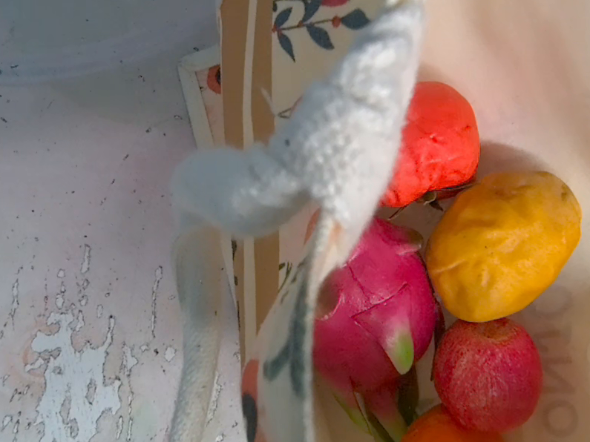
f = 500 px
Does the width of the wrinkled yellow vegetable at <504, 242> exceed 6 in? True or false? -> False
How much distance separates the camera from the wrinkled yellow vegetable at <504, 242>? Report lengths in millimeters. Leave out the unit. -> 254
